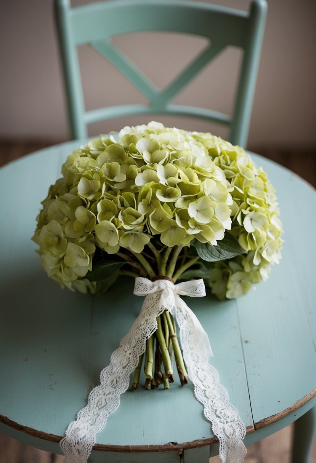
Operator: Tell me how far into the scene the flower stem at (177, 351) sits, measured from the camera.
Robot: 864 mm.
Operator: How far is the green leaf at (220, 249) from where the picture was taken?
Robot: 868 mm.
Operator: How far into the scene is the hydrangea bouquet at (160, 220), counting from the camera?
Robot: 812 mm.
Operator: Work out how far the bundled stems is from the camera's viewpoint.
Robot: 877 mm.
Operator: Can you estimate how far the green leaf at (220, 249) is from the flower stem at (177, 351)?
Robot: 134 mm.
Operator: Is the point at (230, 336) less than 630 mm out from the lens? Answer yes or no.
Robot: No.
